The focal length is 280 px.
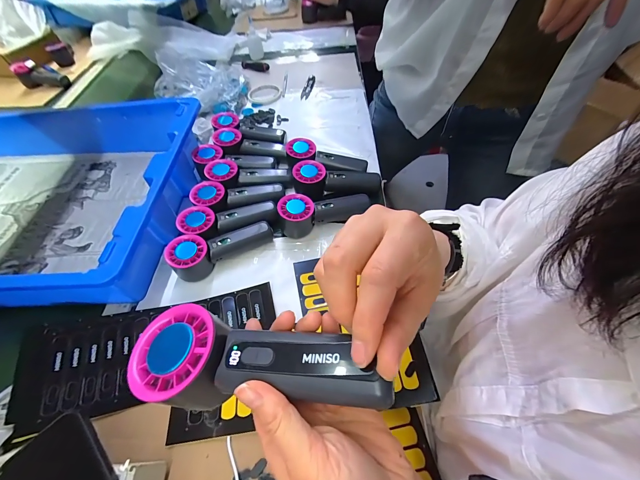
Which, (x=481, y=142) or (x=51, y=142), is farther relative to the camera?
(x=51, y=142)

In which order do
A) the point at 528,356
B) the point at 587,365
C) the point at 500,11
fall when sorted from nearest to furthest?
1. the point at 587,365
2. the point at 528,356
3. the point at 500,11

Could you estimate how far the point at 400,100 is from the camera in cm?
50.1

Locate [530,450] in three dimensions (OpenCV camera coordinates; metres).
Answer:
(0.142, 0.142, 0.188)

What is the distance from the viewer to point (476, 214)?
33.8cm

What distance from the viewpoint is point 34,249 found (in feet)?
1.868

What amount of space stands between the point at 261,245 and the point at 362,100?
18.49 inches

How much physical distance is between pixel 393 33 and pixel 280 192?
0.341 m

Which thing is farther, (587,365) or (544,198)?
(544,198)

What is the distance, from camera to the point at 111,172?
2.053ft

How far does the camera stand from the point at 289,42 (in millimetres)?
947

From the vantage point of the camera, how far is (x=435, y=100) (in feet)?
1.502

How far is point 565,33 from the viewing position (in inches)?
11.65

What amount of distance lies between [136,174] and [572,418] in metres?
0.793

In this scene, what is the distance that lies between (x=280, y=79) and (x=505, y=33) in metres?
0.569

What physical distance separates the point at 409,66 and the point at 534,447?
0.492m

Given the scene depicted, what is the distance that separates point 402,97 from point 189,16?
3.714 feet

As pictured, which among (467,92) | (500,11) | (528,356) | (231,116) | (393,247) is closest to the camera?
(393,247)

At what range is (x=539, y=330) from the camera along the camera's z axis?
0.215 m

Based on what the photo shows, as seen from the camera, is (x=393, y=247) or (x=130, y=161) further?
(x=130, y=161)

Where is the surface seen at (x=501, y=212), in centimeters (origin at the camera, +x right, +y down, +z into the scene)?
(20.1, -3.0, 30.9)

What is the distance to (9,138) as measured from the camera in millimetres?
598

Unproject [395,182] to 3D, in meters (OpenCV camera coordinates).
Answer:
(0.234, -0.180, 0.867)
